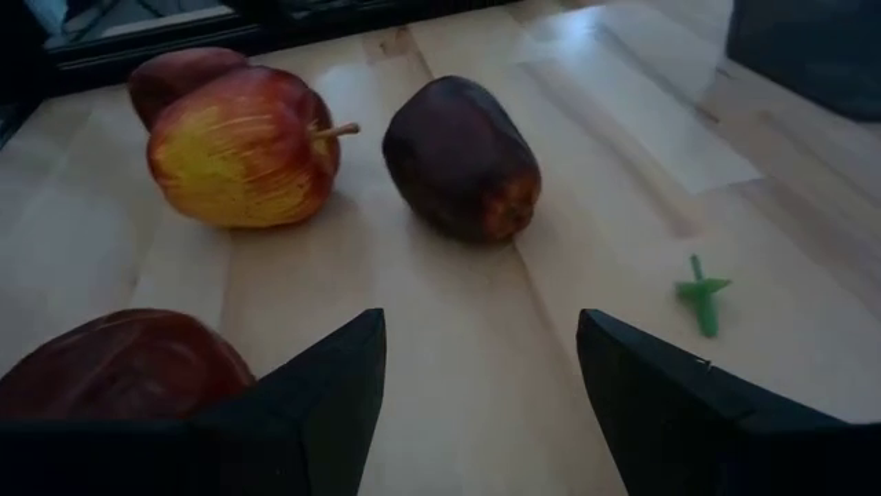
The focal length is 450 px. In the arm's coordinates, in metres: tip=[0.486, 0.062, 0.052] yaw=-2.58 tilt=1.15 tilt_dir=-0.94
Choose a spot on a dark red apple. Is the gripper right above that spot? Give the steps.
Dark red apple: pixel (124, 365)
Spot straight below the gripper: (501, 431)
Gap right in the picture ≈ -0.085 m
Gap up in the picture ≈ -0.010 m (measured in the arm's xy plane; from this camera angle, the point appears above the landing spot)
Picture right, in the arm's axes = (cos(yaw), sin(yaw)) = (cos(-2.58), sin(-2.58)) = (-0.846, -0.533)
Picture up, in the arm's axes = (-sin(yaw), cos(yaw)) = (0.533, -0.846)
Move = gap right × picture right + gap up × picture up = -0.085 × (-0.846, -0.533) + (-0.010) × (0.533, -0.846) = (0.067, 0.054) m
New position = tip + move = (0.486, 0.062) + (0.067, 0.054) = (0.553, 0.116) m
Length of the move = √(0.067² + 0.054²) = 0.086 m
Lined up (within 0.02 m)? 0.086 ≥ 0.02, so no
